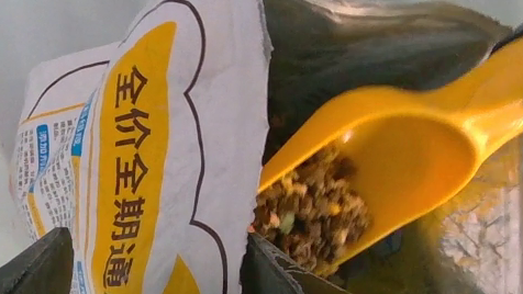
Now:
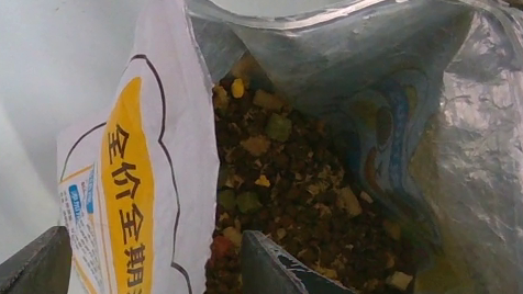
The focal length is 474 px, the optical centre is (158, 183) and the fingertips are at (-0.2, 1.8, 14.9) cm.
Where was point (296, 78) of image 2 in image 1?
[304, 64]
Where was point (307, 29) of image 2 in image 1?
[353, 18]
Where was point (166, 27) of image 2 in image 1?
out of view
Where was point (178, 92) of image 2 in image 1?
[224, 48]
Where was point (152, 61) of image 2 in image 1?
[197, 9]
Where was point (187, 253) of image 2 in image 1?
[216, 213]
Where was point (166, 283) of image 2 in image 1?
[180, 240]
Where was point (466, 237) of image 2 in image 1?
[430, 245]
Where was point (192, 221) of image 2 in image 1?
[225, 182]
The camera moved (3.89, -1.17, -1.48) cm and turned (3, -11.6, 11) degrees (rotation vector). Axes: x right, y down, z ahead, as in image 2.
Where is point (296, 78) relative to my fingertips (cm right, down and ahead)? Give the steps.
Match in image 1: (304, 64)
Lens distortion: small
Without the rotation = (304, 64) rotated by (-3, 11.6, -11) degrees = (388, 44)
Parallax in x = 388 - 296 = 92 px
Pixels from centre = 388 - 158 = 230 px
Depth = (focal length · move right - pixels from centre · move ahead) / parallax = (474 · 3.89 - 230 · (-1.48)) / 92 = (1843.86 - (-340.4)) / 92 = 2184.26 / 92 = 23.7 cm
Right of the camera = (x - centre x) · depth / focal length = (296 - 158) · 23.7 / 474 = 6.9 cm
Down from the camera = (y - centre y) · depth / focal length = (78 - 183) · 23.7 / 474 = -5.2 cm
Offset = (right, down, depth) - fingertips = (6.9, -5.2, 23.7) - (-0.2, 1.8, 14.9) = (7.1, -7.0, 8.8) cm
Would closing now pinch that exact spot? no
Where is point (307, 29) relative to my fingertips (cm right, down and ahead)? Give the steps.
Match in image 1: (353, 18)
Lens distortion: small
Without the rotation = (353, 18) rotated by (-3, 11.6, -11) degrees = (433, -17)
Parallax in x = 433 - 307 = 126 px
Pixels from centre = 433 - 158 = 275 px
Depth = (focal length · move right - pixels from centre · move ahead) / parallax = (474 · 3.89 - 275 · (-1.48)) / 126 = (1843.86 - (-407)) / 126 = 2250.86 / 126 = 17.9 cm
Right of the camera = (x - centre x) · depth / focal length = (307 - 158) · 17.9 / 474 = 5.6 cm
Down from the camera = (y - centre y) · depth / focal length = (29 - 183) · 17.9 / 474 = -5.8 cm
Offset = (right, down, depth) - fingertips = (5.6, -5.8, 17.9) - (-0.2, 1.8, 14.9) = (5.8, -7.6, 3.0) cm
Would closing now pinch that exact spot? no
